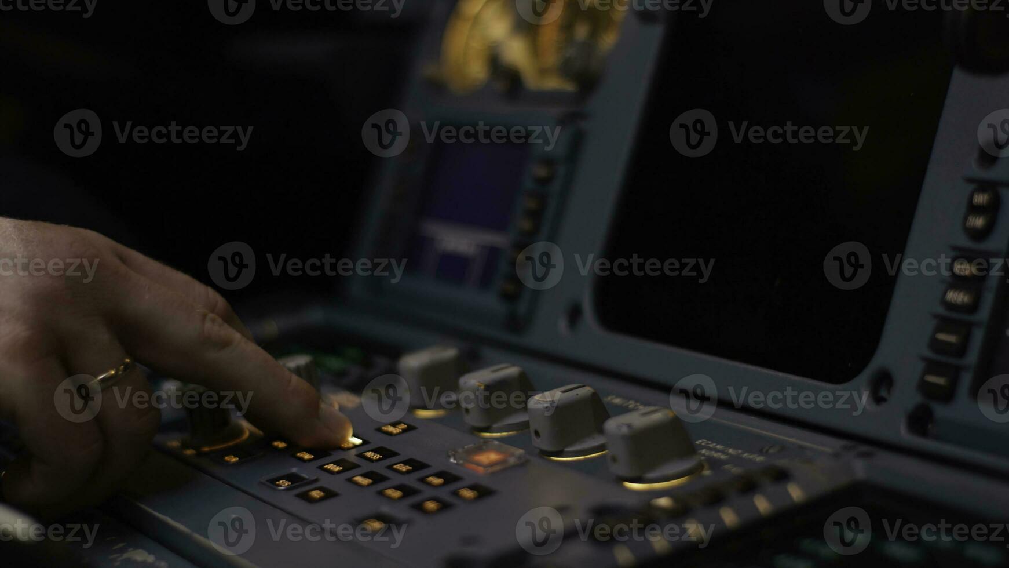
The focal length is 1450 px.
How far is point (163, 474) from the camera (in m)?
0.43
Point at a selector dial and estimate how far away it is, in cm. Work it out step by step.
Position in the image: (568, 422)
Edge pixels: (529, 416), (602, 427)
Size in pixels = √((602 - 529)² + (427 - 416)²) = 74 px
Actual size ≈ 2.2 cm
Depth = focal length × actual size / size in pixels = 1450 × 2.2 / 74 = 43.1 cm
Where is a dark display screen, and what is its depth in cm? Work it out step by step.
Position in the image: (467, 212)
Edge pixels: (443, 280), (490, 144)
Size in pixels = √((490 - 443)² + (280 - 144)²) = 144 px
Actual size ≈ 5.6 cm
Depth = focal length × actual size / size in pixels = 1450 × 5.6 / 144 = 56.4 cm
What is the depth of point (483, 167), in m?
0.56
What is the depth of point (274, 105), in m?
0.67
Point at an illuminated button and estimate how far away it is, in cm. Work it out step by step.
Position in the image: (487, 456)
Edge pixels: (448, 457), (525, 456)
Size in pixels = √((525 - 448)² + (457 - 456)²) = 77 px
Actual size ≈ 2.3 cm
Depth = focal length × actual size / size in pixels = 1450 × 2.3 / 77 = 43.3 cm
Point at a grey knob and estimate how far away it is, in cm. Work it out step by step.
Position in the image: (650, 446)
Edge pixels: (603, 431), (699, 459)
Size in pixels = √((699 - 603)² + (459 - 431)²) = 100 px
Actual size ≈ 2.8 cm
Depth = focal length × actual size / size in pixels = 1450 × 2.8 / 100 = 40.6 cm
